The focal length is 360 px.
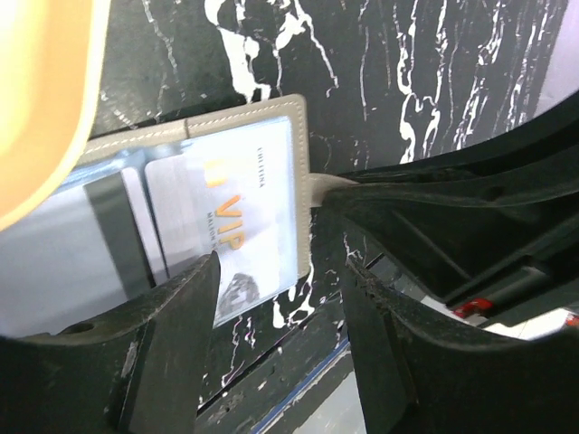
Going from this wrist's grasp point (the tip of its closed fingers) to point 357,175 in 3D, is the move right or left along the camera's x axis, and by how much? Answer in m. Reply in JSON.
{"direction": "right", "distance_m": 0.041}

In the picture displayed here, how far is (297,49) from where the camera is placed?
16.8cm

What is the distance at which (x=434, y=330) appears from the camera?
7.3 centimetres

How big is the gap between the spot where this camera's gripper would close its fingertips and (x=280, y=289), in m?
0.051

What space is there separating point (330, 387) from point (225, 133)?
284 mm

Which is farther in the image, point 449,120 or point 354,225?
point 449,120

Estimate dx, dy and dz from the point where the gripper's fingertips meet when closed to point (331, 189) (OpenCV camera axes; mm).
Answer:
(28, -35, 38)

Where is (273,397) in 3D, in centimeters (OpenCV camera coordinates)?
(-0.7, 13.8, 27.4)

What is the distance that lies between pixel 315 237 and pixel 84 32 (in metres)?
0.179

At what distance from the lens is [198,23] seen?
0.131 m

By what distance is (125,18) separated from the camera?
114 millimetres

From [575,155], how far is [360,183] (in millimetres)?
87

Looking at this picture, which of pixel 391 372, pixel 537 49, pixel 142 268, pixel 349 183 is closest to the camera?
pixel 391 372

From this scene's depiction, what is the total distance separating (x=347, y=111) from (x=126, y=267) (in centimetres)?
15.0

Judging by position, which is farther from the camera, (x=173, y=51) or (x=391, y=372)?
(x=173, y=51)

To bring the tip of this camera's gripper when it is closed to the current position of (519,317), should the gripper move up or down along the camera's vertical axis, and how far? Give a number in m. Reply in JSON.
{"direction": "down", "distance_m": 0.024}

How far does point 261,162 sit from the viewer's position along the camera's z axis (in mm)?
155

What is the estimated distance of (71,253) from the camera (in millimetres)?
116

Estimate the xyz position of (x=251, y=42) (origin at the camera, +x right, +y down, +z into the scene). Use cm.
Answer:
(-1.3, -7.5, 15.0)

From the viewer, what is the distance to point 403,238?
0.583 ft

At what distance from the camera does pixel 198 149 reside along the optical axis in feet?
0.437

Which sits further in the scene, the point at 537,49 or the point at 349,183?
the point at 537,49

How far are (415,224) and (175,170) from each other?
11.2 centimetres

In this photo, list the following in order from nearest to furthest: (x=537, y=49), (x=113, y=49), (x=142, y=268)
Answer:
(x=113, y=49), (x=142, y=268), (x=537, y=49)

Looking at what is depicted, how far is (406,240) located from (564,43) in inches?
20.39

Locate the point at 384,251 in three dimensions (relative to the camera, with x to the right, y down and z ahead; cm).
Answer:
(5.4, 1.7, 18.8)

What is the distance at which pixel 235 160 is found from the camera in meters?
0.146
